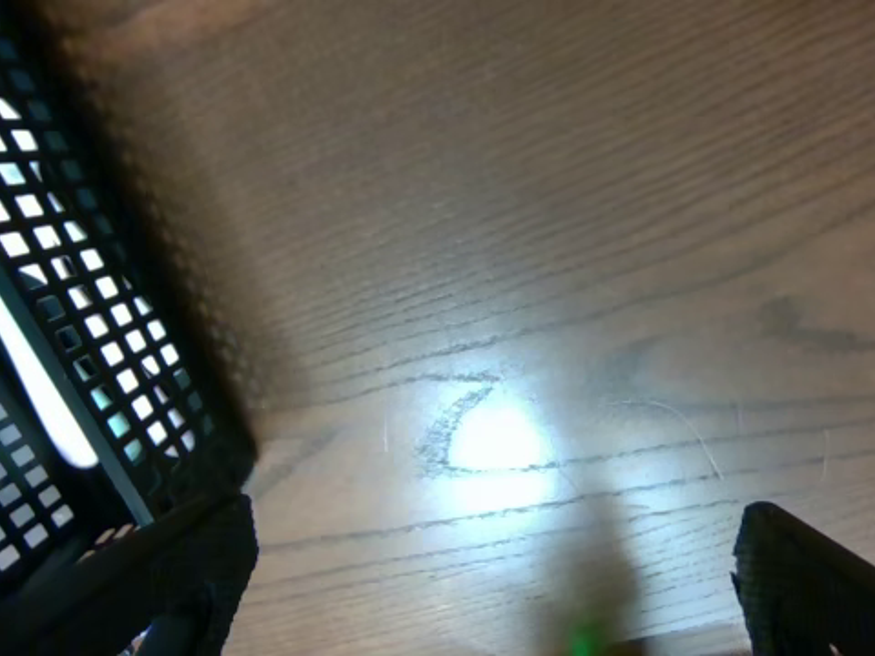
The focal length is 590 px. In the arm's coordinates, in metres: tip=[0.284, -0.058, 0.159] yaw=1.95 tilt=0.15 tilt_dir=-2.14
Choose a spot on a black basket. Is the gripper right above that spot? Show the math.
Black basket: pixel (11, 511)
Spot straight below the gripper: (528, 287)
Error right in the picture: about -0.241 m
Error up in the picture: about -0.107 m
Picture right, in the arm's axes = (cos(yaw), sin(yaw)) = (cos(1.95), sin(1.95)) = (-0.370, 0.929)
Picture up, in the arm's axes = (-sin(yaw), cos(yaw)) = (-0.929, -0.370)
Move = error right * picture right + error up * picture up = -0.241 * (-0.370, 0.929) + (-0.107) * (-0.929, -0.370) = (0.189, -0.184) m
New position = tip + move = (0.284, -0.058) + (0.189, -0.184) = (0.473, -0.242) m
Length of the move = sqrt(0.189^2 + (-0.184)^2) = 0.264 m
Lined up (within 0.02 m)? 0.264 >= 0.02, so no
